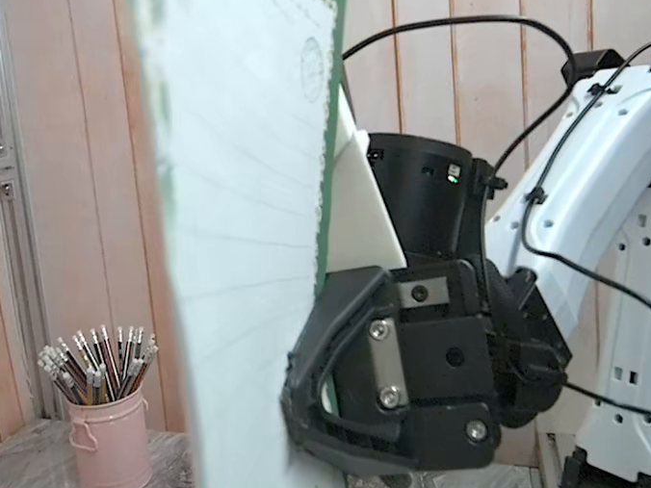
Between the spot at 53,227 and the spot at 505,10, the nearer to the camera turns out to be the spot at 505,10.
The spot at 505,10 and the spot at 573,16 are 68 mm apart.
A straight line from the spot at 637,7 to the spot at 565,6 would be 66 mm long.
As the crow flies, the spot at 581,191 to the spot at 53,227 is 762 mm.
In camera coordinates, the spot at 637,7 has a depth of 724 mm.
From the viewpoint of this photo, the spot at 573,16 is 740 mm away.
